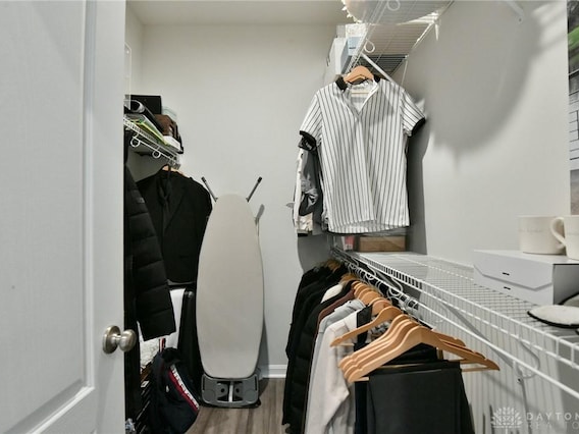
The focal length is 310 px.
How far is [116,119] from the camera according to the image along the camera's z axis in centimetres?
83

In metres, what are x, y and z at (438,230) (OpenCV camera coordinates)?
(0.65, 0.06, 1.35)

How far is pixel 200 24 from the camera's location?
229cm

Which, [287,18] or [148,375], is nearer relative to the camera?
[148,375]

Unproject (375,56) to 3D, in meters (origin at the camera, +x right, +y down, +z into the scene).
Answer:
(0.47, -0.87, 1.68)

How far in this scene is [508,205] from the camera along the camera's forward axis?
94 centimetres

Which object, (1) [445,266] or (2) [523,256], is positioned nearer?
(2) [523,256]

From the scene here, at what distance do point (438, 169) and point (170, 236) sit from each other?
166 cm

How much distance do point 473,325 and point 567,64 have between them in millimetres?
741

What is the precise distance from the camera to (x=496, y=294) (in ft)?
2.30

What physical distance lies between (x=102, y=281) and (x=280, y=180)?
5.46 feet

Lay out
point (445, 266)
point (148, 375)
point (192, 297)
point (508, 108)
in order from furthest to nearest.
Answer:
1. point (192, 297)
2. point (148, 375)
3. point (445, 266)
4. point (508, 108)

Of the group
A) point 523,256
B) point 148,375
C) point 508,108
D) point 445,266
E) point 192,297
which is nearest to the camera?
point 523,256

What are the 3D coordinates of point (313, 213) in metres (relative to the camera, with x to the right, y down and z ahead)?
(0.13, -0.02, 1.64)

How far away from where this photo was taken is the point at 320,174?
1.61 metres

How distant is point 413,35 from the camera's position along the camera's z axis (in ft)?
4.93

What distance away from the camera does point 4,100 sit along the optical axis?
1.53 ft

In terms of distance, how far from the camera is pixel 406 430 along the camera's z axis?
67 centimetres

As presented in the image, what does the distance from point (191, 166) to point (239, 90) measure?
684 millimetres

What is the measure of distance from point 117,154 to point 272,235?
1525 millimetres

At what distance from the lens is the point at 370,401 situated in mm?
690

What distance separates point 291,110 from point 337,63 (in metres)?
0.62

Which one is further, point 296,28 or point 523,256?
point 296,28
